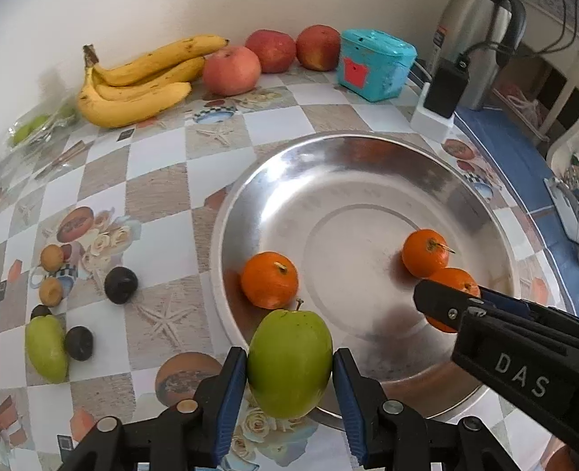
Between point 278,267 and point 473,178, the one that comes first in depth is point 278,267.
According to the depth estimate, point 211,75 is 29 cm from the camera.
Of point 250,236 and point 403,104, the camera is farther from point 403,104.
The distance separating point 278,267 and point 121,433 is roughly 13 cm.
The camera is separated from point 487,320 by 7 cm.
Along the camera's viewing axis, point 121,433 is 5 cm out.
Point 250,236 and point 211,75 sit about 23 cm from each other.
